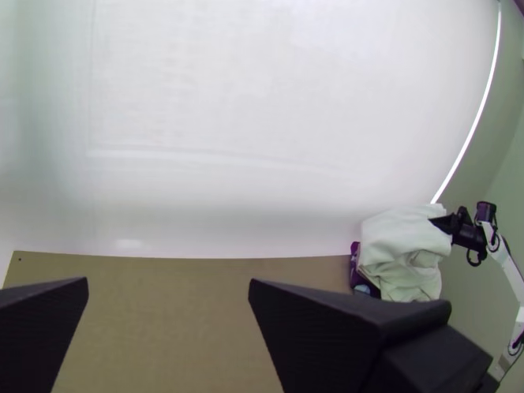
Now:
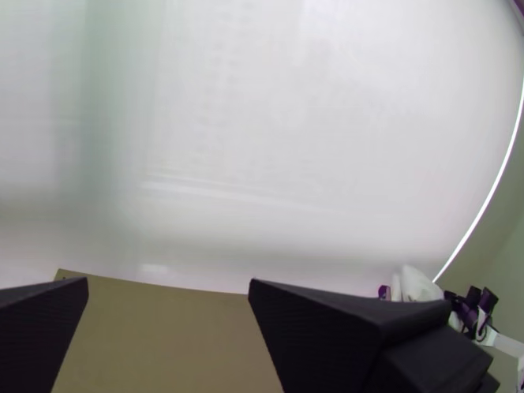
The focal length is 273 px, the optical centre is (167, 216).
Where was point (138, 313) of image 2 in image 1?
[98, 289]
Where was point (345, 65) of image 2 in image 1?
[299, 13]
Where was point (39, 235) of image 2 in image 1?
out of view
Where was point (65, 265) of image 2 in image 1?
[21, 247]
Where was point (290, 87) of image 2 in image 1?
[238, 37]
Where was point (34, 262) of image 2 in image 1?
out of view
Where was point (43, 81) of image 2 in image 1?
out of view
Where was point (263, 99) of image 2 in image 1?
[210, 52]
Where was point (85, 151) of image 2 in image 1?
[26, 124]
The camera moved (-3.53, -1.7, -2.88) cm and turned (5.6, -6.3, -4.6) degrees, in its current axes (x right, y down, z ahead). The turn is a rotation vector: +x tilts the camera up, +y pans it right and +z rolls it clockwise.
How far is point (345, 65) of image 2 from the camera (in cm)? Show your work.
In image 1: (299, 13)
Lens distortion: too large to triangulate
Depth ≈ 35.0 cm
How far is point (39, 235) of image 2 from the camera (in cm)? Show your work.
In image 1: out of view, so can't triangulate
Depth ≈ 60.8 cm
